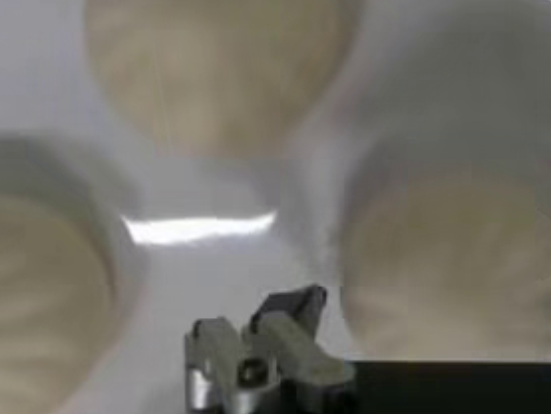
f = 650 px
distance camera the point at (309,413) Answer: 15.7cm
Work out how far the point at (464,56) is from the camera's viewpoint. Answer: 22.0cm
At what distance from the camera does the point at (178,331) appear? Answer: 25.9cm
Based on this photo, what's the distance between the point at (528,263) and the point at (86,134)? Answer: 16.4cm
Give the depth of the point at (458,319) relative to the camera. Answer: 22.7cm
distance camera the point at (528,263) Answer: 22.2cm
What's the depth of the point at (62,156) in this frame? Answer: 25.0cm
